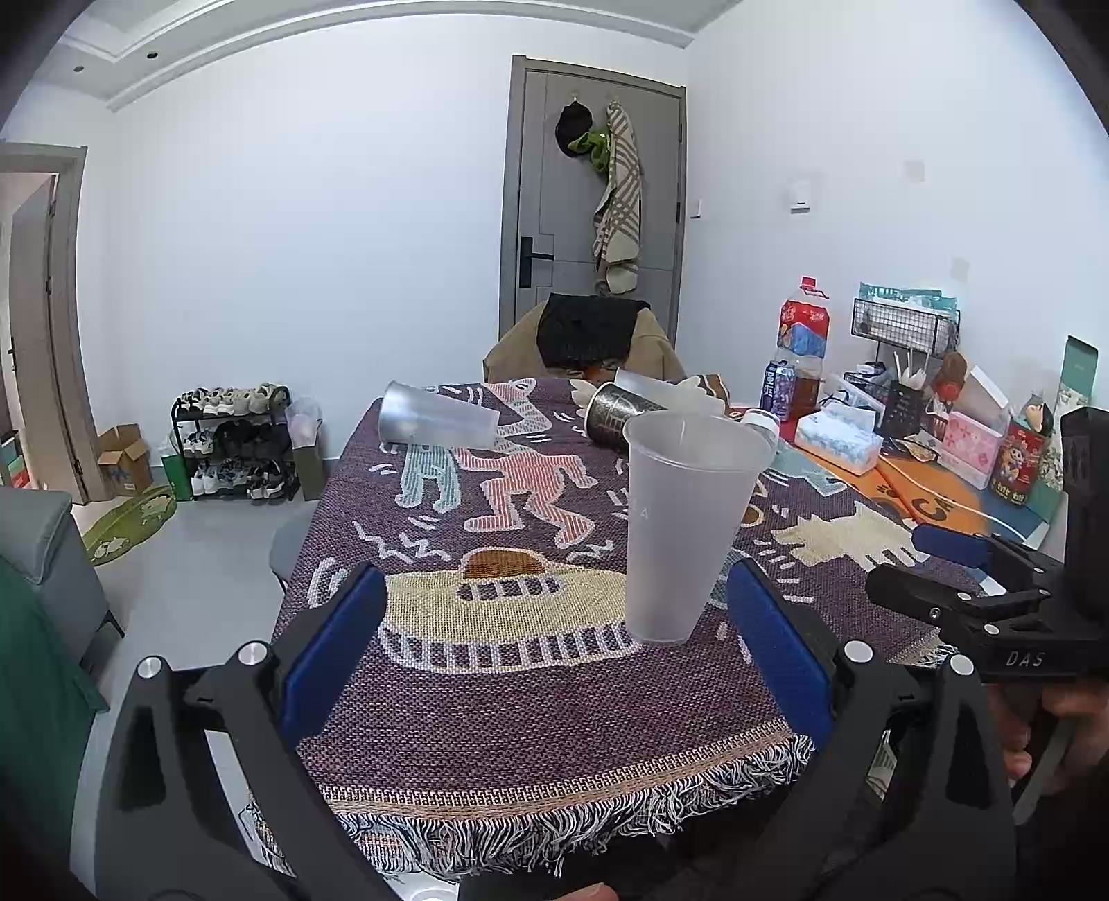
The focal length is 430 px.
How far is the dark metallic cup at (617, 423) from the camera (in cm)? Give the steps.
Real size ~ 8.1 cm
Endpoints: (606, 446), (632, 393)
Size in the image = sqrt((632 - 606)**2 + (446 - 393)**2) = 59 px
Depth = focal length * real size / size in the image = 430 * 8.1 / 59 = 59.0 cm
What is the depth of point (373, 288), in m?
1.711
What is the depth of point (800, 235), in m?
1.159
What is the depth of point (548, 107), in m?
1.528
